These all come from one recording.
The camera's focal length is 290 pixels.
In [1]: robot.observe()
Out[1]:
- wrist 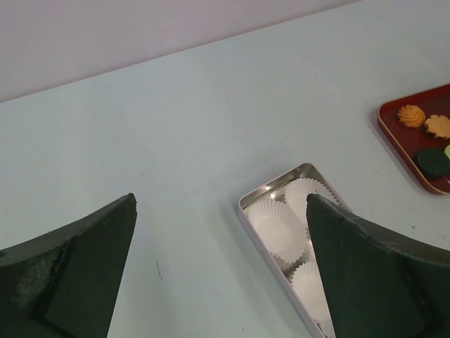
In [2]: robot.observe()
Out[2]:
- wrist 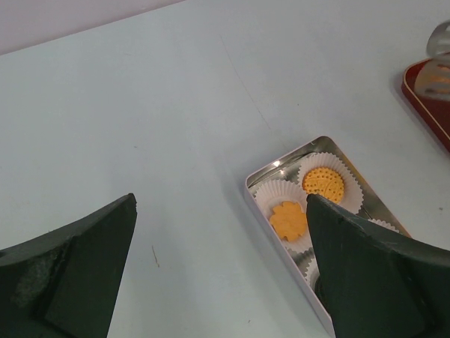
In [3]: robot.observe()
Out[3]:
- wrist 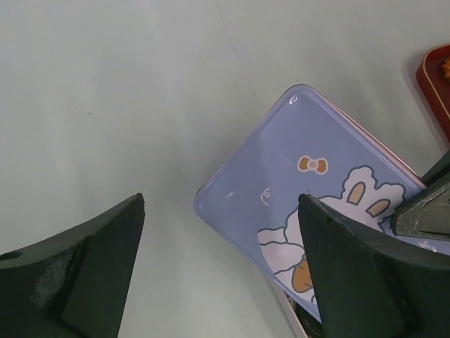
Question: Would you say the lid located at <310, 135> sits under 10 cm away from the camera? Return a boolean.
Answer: False

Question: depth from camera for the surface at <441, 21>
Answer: 36.8 cm

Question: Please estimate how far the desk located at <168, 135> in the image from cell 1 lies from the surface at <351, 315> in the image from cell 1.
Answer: 40.5 cm

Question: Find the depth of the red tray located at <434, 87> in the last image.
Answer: 34.1 cm

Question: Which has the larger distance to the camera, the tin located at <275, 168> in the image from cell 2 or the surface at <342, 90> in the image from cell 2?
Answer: The surface at <342, 90> in the image from cell 2

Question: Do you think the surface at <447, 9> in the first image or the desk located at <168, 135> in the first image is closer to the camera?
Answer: The desk located at <168, 135> in the first image

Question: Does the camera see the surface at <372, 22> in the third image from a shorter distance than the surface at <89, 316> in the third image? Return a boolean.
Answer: False

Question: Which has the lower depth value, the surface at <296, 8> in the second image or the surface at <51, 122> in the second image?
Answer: The surface at <51, 122> in the second image

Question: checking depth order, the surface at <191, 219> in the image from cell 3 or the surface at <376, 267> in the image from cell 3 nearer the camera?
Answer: The surface at <376, 267> in the image from cell 3

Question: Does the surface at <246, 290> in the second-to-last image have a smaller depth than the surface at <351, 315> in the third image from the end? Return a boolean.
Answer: False

